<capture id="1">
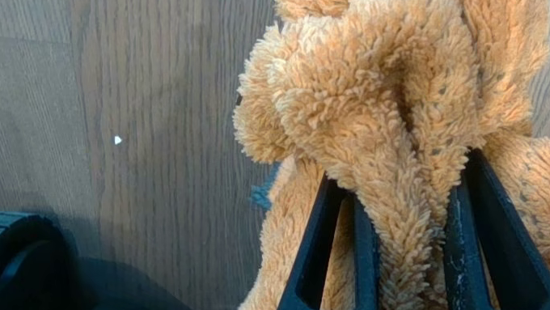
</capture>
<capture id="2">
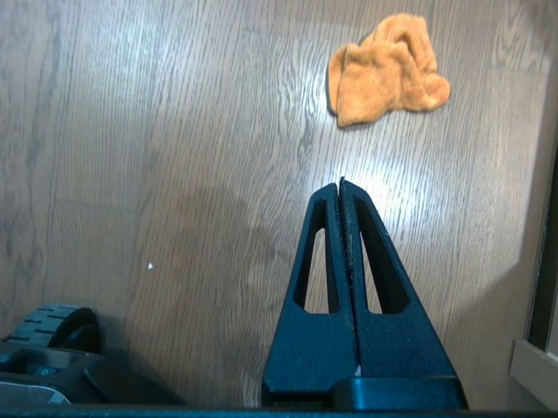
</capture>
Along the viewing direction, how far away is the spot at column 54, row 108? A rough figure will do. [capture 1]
50 cm
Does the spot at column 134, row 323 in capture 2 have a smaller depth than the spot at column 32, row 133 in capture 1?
no
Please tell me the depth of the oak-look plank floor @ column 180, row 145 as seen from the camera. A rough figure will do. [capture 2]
59 cm
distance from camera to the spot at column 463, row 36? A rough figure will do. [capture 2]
56 cm
